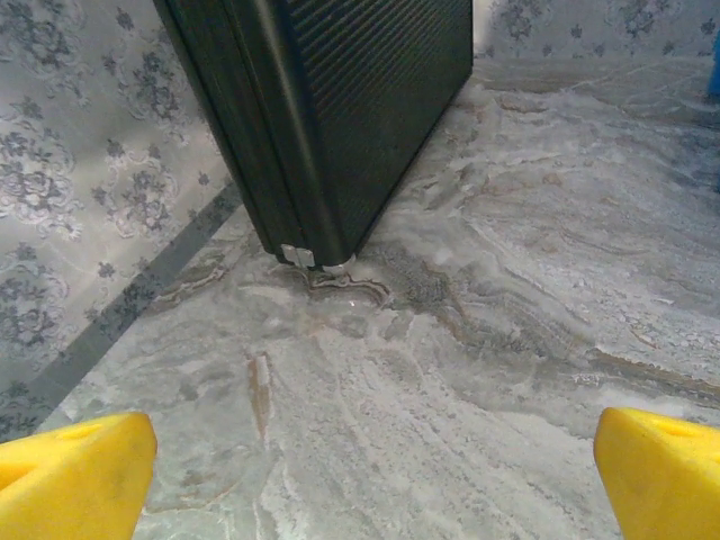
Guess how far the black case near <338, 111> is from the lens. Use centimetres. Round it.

About 23 cm.

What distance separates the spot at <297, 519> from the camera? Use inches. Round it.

About 7 in.

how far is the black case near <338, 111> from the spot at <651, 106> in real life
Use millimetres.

About 295 mm.

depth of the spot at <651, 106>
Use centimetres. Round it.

About 37 cm.

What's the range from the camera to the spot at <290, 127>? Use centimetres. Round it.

About 21 cm.

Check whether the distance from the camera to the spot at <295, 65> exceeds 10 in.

No.

